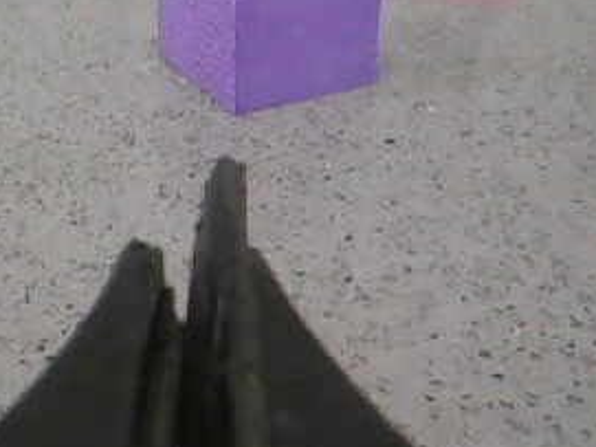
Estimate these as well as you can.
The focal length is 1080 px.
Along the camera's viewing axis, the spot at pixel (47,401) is 83 millimetres out.
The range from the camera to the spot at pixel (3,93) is 371 millimetres.
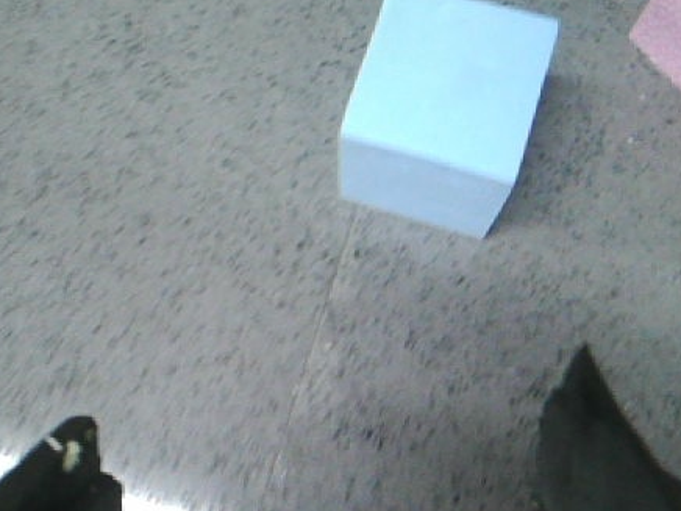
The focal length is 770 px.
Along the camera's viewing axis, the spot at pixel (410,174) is 260 millimetres out.
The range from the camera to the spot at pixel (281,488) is 275 millimetres.
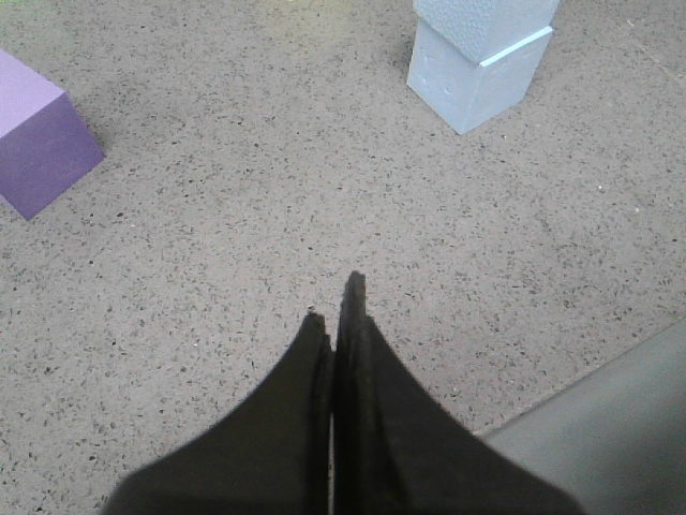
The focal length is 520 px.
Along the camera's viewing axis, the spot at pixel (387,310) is 292 millimetres out.
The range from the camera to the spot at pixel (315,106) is 366 millimetres.
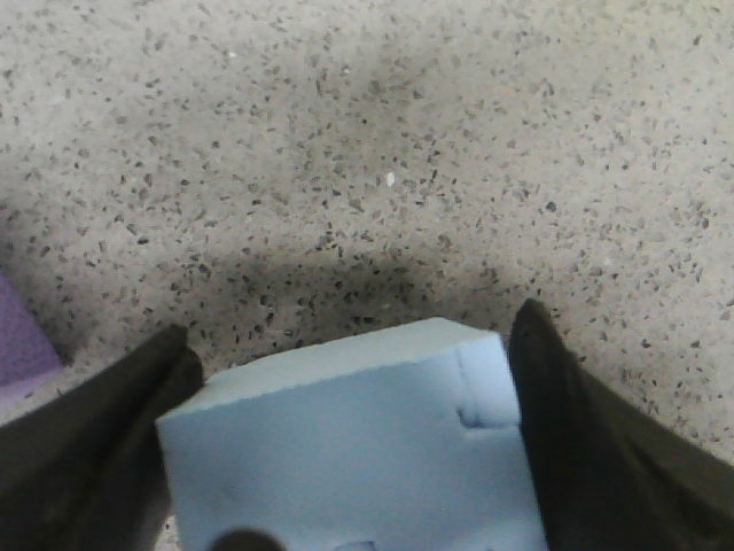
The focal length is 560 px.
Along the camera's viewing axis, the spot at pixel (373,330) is 154 millimetres out.
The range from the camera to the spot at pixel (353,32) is 161 millimetres.
